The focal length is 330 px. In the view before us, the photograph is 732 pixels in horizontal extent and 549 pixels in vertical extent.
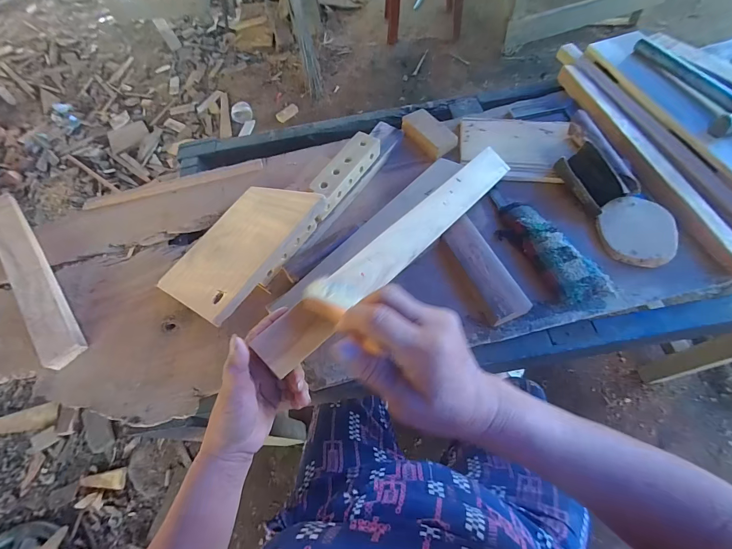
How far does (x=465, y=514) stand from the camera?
0.999 ft

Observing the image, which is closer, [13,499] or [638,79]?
[638,79]

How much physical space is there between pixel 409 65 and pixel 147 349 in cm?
206.6

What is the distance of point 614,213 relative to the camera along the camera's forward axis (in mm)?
476

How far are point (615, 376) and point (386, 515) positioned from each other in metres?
1.05

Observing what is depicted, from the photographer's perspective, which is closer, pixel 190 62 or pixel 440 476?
pixel 440 476

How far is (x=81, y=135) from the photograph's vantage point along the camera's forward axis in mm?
1946

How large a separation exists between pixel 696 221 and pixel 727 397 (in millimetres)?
947

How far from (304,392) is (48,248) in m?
0.56

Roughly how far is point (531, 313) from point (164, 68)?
8.824 ft

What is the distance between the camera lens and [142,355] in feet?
1.50

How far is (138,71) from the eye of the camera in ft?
7.21

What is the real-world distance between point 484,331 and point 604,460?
0.711 feet

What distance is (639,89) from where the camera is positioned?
0.58 meters

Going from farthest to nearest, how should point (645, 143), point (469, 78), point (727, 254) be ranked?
point (469, 78), point (645, 143), point (727, 254)

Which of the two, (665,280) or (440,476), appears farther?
(665,280)

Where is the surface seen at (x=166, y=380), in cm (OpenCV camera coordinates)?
(-26.0, 13.8, 43.6)

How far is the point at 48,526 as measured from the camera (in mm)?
1009

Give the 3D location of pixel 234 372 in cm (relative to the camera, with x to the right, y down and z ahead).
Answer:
(-11.7, 8.7, 29.9)

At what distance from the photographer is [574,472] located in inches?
8.41

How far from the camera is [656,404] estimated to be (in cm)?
98.8

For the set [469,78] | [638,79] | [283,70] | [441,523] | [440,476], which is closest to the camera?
[441,523]

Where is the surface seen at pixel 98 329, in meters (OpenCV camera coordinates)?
(-0.386, 0.079, 0.483)
